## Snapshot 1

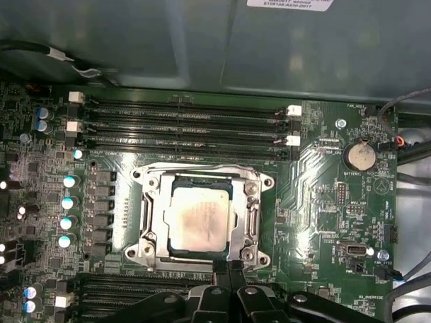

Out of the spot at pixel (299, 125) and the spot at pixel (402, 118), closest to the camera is the spot at pixel (299, 125).
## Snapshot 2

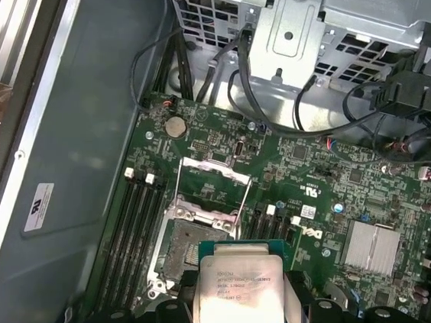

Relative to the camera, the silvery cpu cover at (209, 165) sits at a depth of 295 mm.
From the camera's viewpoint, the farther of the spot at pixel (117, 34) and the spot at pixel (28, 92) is the spot at pixel (117, 34).
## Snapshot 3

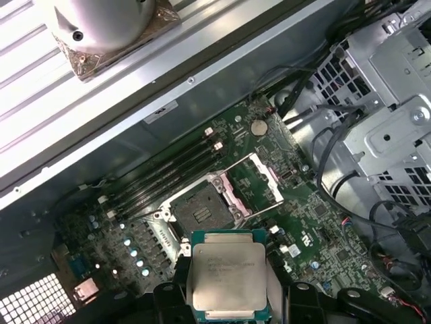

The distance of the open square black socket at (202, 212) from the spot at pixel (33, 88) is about 286 mm.
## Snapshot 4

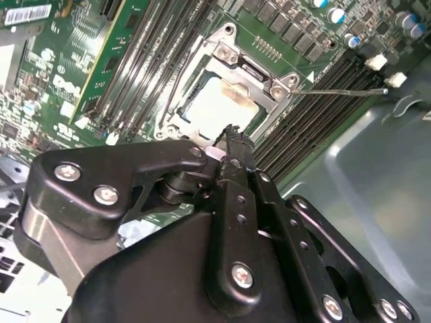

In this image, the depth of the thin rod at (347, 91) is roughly 181 mm.
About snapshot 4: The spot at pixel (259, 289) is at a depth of 62 mm.
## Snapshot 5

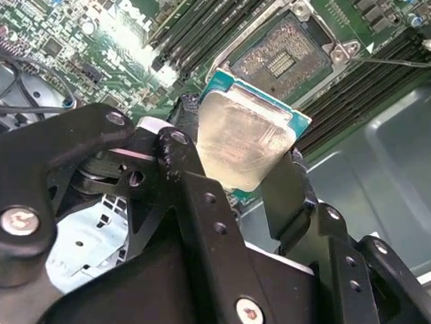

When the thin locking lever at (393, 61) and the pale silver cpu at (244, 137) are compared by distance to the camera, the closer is the pale silver cpu.
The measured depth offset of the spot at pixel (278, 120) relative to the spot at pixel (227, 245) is 67 mm.
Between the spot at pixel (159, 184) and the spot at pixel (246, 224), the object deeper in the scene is the spot at pixel (246, 224).
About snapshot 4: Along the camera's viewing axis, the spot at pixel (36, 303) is 208 mm out.
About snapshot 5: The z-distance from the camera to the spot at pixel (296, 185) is 134 mm.
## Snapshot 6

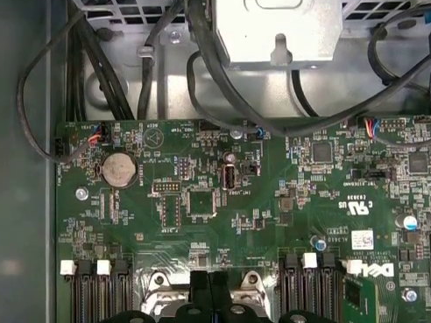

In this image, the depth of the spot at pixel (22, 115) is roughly 166 mm.
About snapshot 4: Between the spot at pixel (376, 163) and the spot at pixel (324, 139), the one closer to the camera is the spot at pixel (376, 163).
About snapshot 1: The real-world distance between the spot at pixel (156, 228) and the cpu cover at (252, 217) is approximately 67 mm.
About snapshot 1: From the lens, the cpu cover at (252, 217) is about 196 mm away.
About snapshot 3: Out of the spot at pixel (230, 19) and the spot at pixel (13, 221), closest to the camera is the spot at pixel (13, 221).
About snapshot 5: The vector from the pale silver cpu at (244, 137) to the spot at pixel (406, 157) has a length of 162 mm.
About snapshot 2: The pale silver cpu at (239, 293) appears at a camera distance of 152 mm.
